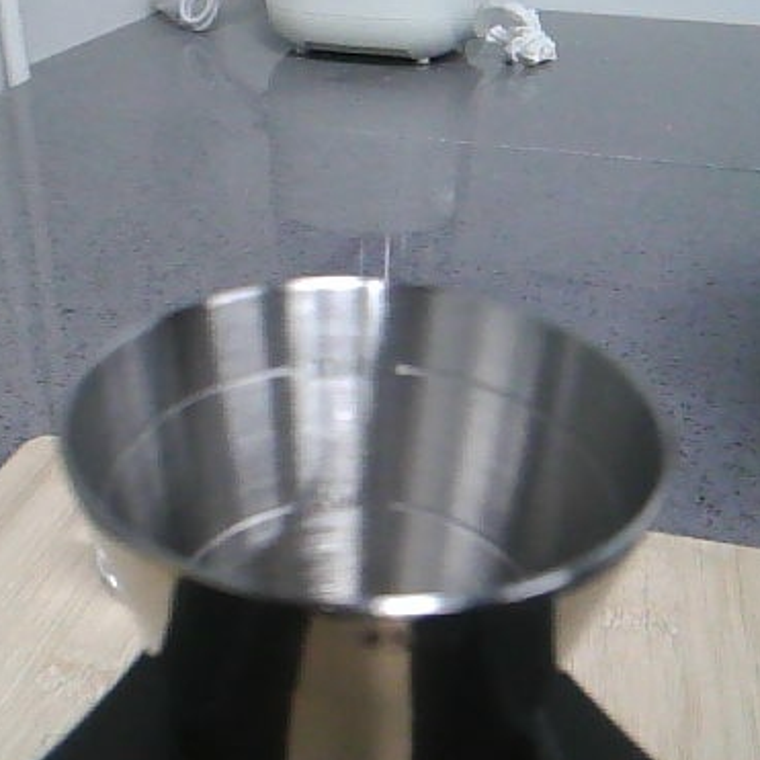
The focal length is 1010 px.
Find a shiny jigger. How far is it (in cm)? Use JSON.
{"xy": [349, 484], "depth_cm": 10.7}
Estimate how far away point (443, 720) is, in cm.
7.1
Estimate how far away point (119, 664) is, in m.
0.264
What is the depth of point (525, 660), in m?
0.070
